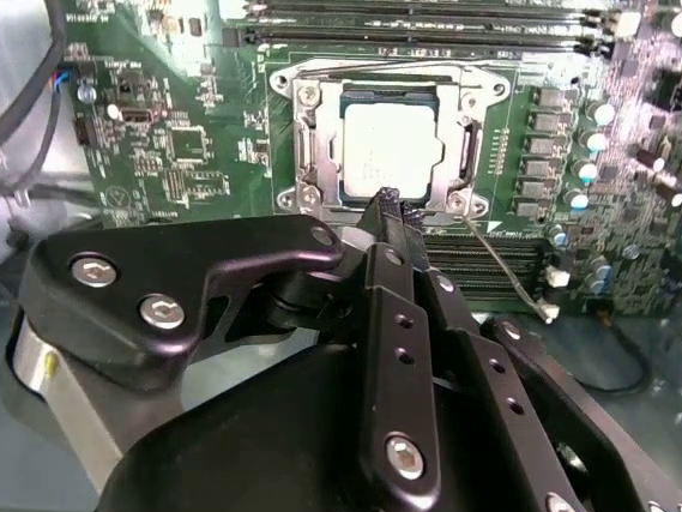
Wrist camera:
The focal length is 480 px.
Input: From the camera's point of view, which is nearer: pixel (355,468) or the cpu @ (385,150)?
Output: pixel (355,468)
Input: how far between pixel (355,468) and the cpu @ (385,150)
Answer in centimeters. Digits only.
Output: 16.8
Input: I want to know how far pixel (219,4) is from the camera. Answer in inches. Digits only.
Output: 7.6
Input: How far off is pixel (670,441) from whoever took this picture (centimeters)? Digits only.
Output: 18.9
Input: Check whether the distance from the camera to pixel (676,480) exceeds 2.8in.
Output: Yes
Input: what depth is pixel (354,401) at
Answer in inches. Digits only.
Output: 2.8
